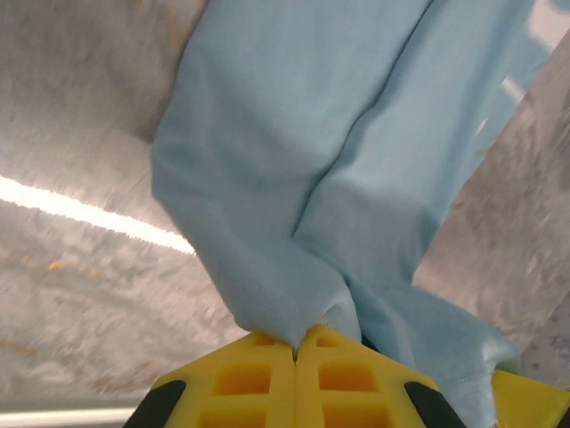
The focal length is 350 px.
Query: What distance is the blue cloth at (x=303, y=178) from the camera at?
Result: 188 millimeters
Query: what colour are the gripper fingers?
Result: The gripper fingers are yellow.
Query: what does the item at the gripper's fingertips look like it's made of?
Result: It looks like a thin, soft woven fabric.
Query: What is the true 3D distance from the point at (x=108, y=189) to the blue cloth at (x=303, y=178)?
Result: 94 millimeters
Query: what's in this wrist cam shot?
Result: Yellow gripper fingers at the bottom edge are at a piece of light blue fabric with folds in it, over a scuffed grey surface with a bright streak of light on the left.
